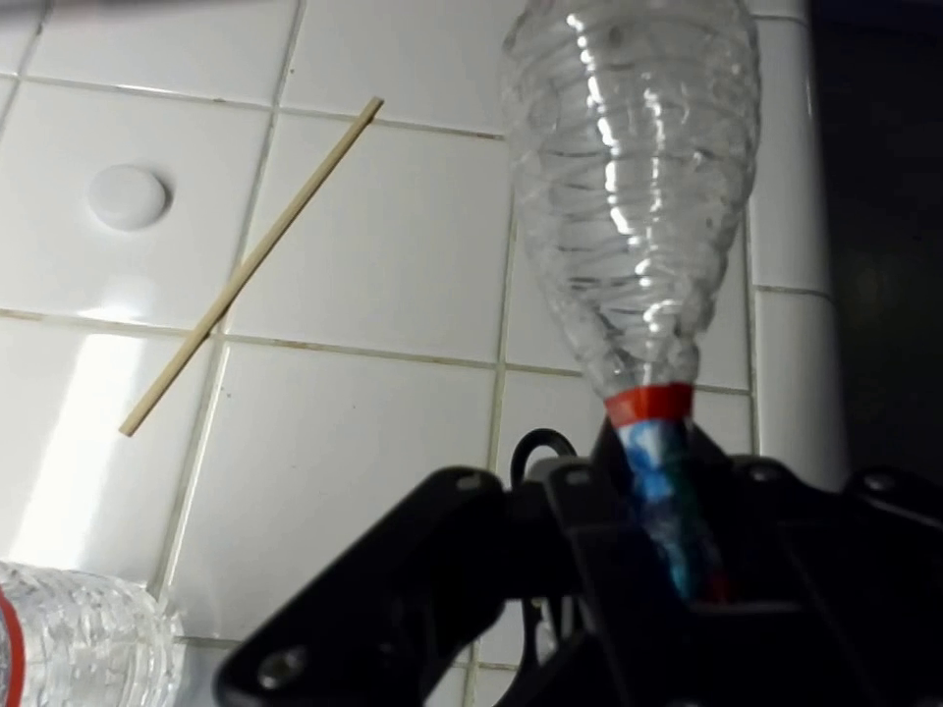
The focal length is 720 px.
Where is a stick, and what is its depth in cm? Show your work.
Pixel: (248, 266)
Opposite edges: (123, 434), (377, 98)
Apparent span = √((377 - 123)² + (434 - 98)²) = 421 px
Real span ≈ 18.6 cm
Depth = focal length × real span / apparent span = 720 × 18.6 / 421 = 31.8 cm
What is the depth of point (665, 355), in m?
0.14
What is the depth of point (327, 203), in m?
0.32
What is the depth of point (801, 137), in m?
0.35
